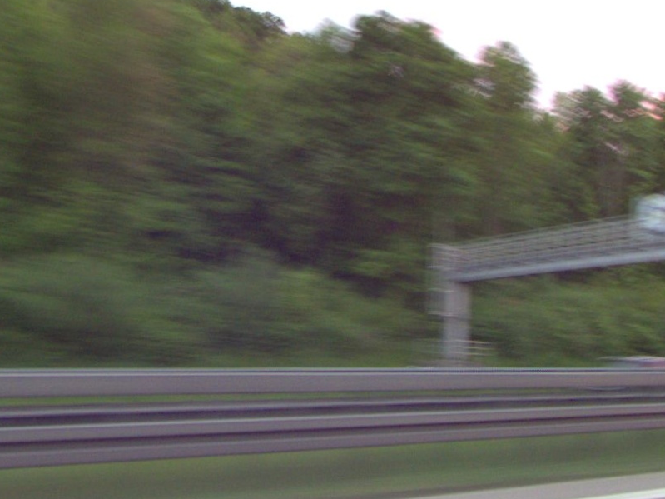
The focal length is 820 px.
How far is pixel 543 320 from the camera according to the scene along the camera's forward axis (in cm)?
5123

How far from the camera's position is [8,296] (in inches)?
1245

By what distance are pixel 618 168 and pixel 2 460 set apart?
72.1 metres

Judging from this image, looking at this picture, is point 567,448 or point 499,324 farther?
point 499,324

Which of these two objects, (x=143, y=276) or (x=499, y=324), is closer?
(x=143, y=276)

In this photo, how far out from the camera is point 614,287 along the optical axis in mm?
65464

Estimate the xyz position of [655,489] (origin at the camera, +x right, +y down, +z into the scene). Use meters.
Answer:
(3.27, 2.36, 8.58)

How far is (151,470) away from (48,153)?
135 ft

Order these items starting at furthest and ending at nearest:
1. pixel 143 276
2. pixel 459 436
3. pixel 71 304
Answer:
pixel 143 276 > pixel 71 304 > pixel 459 436

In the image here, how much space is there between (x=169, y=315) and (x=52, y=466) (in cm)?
2956

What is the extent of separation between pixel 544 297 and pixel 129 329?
32829mm

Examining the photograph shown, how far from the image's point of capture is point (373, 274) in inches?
1928

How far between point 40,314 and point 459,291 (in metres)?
22.2

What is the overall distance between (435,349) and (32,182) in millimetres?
23669

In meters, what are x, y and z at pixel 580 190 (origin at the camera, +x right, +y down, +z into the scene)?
(20.74, -4.61, 73.25)

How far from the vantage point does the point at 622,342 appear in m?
53.7

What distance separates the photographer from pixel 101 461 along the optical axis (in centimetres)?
743

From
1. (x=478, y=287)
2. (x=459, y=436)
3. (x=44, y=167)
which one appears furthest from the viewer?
(x=478, y=287)

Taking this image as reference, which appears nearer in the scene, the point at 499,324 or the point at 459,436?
the point at 459,436

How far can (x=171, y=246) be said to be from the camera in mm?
44203

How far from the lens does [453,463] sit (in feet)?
29.9

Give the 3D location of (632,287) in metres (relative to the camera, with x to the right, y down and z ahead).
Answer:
(21.73, 2.87, 62.98)

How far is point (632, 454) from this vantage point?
10.7 m
